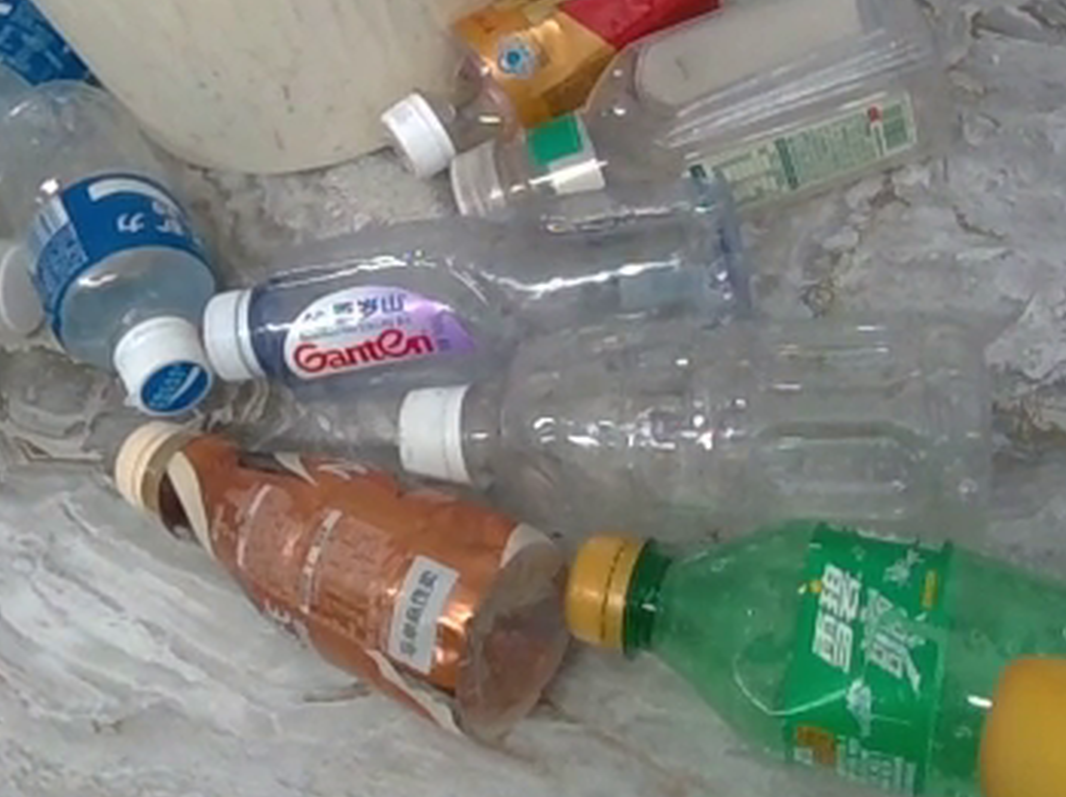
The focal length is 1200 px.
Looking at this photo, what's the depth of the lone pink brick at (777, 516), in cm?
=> not in frame
Give the pixel coordinates of an orange-red bottle.
=> (581, 1)
Where in the image can you see a brown bottle?
=> (365, 581)
what is distance of the blue-labelled bottle at (111, 261) to the camera
In cm, please.
=> 42.3 cm
